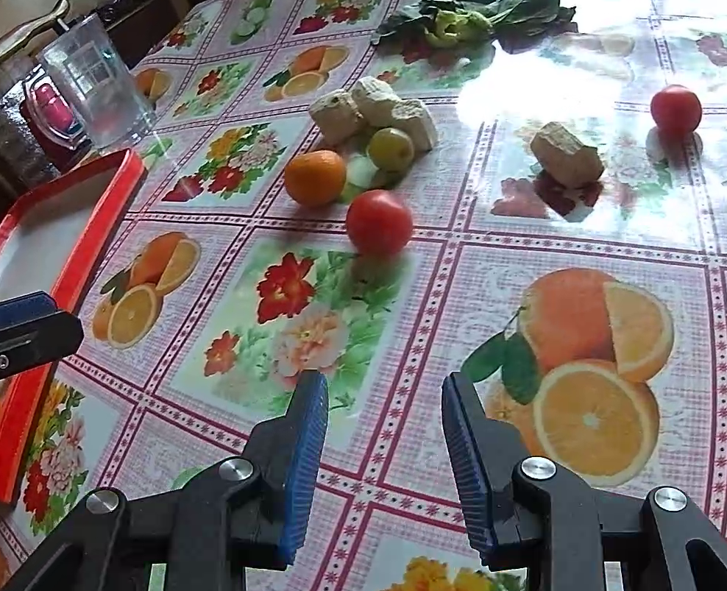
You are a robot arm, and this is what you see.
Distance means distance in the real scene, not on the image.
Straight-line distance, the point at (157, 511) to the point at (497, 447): 6.8cm.
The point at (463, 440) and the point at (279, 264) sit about 16.5cm from each other.
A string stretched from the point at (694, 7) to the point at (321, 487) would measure 43.8cm.
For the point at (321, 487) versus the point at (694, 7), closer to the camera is the point at (321, 487).
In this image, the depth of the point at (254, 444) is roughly 9.2cm.
